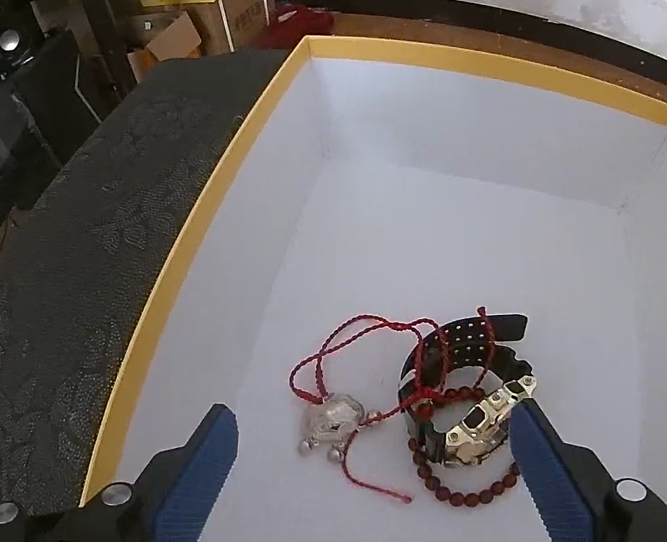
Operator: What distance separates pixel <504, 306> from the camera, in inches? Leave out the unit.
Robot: 9.5
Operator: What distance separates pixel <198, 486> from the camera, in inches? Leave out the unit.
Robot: 3.3
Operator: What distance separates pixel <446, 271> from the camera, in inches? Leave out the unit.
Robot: 10.1
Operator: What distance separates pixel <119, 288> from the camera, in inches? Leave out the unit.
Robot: 10.9
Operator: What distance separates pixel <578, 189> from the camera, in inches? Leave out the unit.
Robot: 10.4
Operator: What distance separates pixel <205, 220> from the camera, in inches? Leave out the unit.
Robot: 6.6
